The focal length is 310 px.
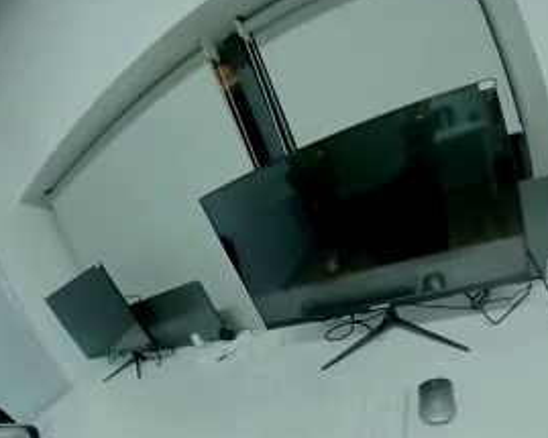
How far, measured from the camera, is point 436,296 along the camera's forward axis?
1.754ft

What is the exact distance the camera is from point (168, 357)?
3.749 feet

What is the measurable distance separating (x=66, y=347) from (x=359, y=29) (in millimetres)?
1952

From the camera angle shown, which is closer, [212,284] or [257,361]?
[257,361]

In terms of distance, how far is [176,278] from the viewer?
4.386ft

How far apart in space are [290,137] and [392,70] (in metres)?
0.38

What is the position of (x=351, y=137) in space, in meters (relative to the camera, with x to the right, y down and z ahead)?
(0.125, -0.139, 0.514)

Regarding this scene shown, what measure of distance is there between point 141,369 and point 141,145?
2.990 feet

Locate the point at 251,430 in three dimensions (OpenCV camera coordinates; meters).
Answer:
(-0.056, 0.412, 0.513)

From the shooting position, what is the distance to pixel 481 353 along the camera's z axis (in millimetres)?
443

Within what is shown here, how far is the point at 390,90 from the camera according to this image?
88.0cm

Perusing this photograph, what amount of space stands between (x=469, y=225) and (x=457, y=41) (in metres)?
0.63

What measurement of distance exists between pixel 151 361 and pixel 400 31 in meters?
1.48

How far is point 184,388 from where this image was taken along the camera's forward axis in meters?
0.83

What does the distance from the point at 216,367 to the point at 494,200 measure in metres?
0.85

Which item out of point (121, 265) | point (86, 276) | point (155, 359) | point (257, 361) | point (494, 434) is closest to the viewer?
point (494, 434)

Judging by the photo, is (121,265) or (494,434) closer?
(494,434)

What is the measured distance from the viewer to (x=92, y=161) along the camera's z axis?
1.42m

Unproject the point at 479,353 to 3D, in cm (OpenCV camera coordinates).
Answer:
(38.0, 23.0, 44.8)

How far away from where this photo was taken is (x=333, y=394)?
52.1cm

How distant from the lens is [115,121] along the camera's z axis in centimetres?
129.6

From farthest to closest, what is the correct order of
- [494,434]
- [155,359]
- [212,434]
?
1. [155,359]
2. [212,434]
3. [494,434]

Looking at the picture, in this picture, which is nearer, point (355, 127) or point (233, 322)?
point (355, 127)
